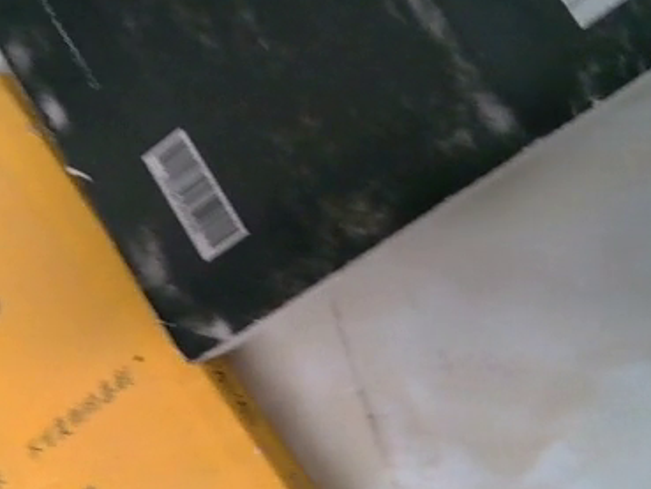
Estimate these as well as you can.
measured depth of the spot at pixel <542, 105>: 125 mm
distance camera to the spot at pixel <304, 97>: 132 mm
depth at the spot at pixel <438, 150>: 128 mm
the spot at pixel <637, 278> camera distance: 135 mm
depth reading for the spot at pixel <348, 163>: 131 mm
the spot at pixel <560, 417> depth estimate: 137 mm
